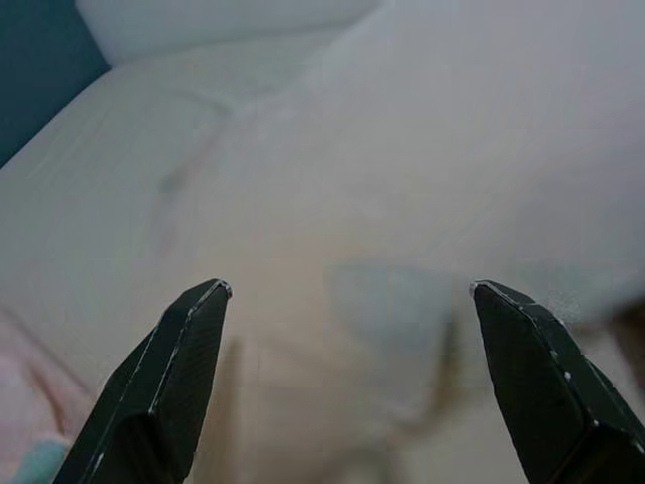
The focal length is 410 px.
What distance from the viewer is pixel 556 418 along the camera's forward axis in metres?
0.072

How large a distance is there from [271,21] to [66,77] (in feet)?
1.480

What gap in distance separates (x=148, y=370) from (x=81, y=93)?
1019 millimetres

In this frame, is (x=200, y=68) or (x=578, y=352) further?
(x=200, y=68)

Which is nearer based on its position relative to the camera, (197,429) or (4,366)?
(197,429)

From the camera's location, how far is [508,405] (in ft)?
0.293

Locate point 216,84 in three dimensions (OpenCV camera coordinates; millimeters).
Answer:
(-225, -322, 839)

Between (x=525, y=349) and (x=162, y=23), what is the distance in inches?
41.06

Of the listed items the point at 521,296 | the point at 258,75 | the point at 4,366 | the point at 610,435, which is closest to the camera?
the point at 610,435

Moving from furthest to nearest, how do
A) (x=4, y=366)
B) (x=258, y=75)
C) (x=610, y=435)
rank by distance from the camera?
1. (x=258, y=75)
2. (x=4, y=366)
3. (x=610, y=435)

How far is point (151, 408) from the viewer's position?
0.217ft

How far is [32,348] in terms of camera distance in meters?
0.388

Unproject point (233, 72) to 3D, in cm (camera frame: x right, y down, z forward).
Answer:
(-19.3, -35.3, 85.3)

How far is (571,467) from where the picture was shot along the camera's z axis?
6.9cm

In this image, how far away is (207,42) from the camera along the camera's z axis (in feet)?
3.009

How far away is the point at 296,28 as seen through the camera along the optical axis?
87.3 cm

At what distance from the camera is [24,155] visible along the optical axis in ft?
2.684

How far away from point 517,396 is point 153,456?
0.235 ft

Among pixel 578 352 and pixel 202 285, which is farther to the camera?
pixel 202 285

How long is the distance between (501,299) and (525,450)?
32mm

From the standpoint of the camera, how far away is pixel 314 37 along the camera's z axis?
2.826 feet

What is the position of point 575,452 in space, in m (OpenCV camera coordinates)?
(0.041, 0.035, 0.067)
